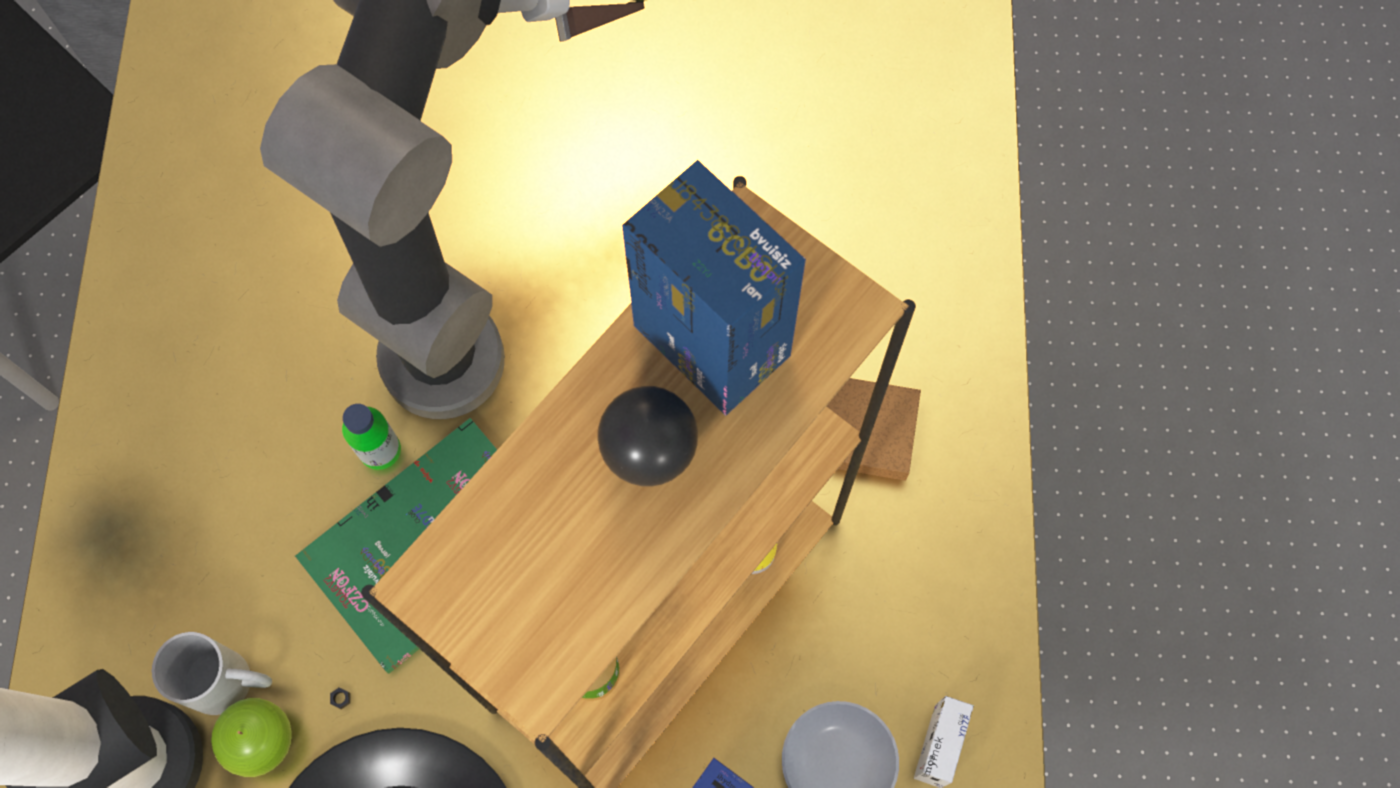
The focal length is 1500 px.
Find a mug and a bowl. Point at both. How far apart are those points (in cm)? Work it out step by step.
Mug: at (198, 670), depth ≈ 159.5 cm
Bowl: at (840, 749), depth ≈ 156.7 cm
Difference across the image ≈ 68.4 cm
Depth difference = 159.5 - 156.7 = 2.8 cm
Straight-line distance = √(difference across the image² + depth difference²) = √(68.4² + 2.8²) = 68.5 cm
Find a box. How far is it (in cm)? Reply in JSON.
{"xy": [943, 742], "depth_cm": 149.9}
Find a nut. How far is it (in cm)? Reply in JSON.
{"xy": [335, 694], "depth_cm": 158.4}
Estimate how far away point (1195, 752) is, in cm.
241.0
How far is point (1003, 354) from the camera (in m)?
1.712
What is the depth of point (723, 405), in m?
1.016
